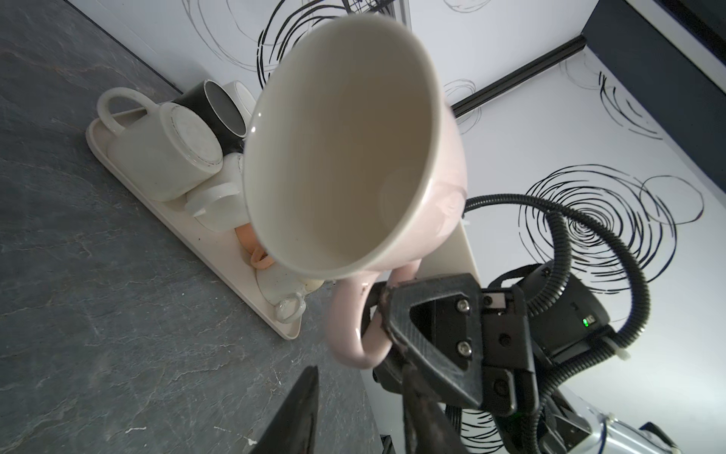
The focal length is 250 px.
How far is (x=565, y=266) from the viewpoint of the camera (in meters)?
0.185

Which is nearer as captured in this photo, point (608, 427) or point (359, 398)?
point (608, 427)

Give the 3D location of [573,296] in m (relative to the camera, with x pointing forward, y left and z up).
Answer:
(0.191, -0.160, -0.045)

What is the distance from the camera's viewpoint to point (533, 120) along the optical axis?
75.3 cm

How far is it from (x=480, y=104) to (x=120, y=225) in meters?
0.906

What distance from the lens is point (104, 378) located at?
204 mm

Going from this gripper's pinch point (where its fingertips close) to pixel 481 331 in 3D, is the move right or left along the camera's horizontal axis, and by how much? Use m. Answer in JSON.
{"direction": "right", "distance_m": 0.077}

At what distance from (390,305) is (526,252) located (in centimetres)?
71.2

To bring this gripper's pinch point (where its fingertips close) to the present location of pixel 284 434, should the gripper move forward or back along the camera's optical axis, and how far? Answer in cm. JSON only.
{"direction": "back", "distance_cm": 3.2}

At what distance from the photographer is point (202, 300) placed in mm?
318

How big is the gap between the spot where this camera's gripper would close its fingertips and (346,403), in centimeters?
53.4

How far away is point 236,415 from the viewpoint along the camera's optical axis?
29.6cm

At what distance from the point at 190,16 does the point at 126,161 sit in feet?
0.925

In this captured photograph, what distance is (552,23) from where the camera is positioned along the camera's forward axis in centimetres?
67.1

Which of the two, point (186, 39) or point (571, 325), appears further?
point (186, 39)

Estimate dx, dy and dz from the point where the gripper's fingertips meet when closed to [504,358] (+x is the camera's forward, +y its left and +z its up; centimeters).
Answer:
(5.2, -8.4, -1.8)

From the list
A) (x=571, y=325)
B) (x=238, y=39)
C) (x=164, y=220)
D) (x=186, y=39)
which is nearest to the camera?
(x=571, y=325)

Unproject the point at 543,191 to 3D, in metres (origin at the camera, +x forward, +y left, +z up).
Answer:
(0.700, -0.505, 0.102)

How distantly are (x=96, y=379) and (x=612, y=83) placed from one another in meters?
1.162

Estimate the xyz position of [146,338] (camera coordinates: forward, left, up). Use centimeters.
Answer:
(24.4, 20.6, -9.6)

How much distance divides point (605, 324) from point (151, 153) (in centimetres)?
43.8

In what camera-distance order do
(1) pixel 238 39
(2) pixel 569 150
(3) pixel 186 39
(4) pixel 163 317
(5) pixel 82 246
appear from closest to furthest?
(5) pixel 82 246 → (4) pixel 163 317 → (3) pixel 186 39 → (1) pixel 238 39 → (2) pixel 569 150

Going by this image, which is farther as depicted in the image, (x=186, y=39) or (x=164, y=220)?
(x=186, y=39)

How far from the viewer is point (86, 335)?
0.673 feet

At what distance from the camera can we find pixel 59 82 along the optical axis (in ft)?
0.867

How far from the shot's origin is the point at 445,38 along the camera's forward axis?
0.589 meters
